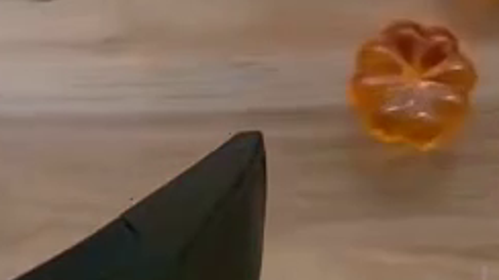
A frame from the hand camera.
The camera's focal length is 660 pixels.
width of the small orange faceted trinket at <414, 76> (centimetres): 2
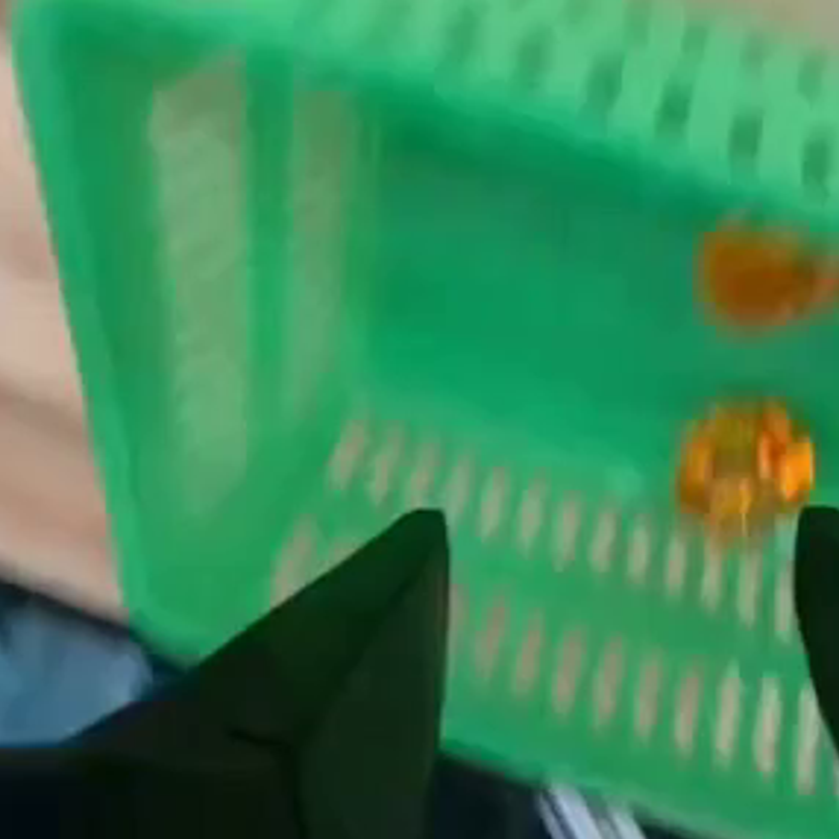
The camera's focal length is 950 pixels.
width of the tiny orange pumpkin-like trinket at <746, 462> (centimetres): 2
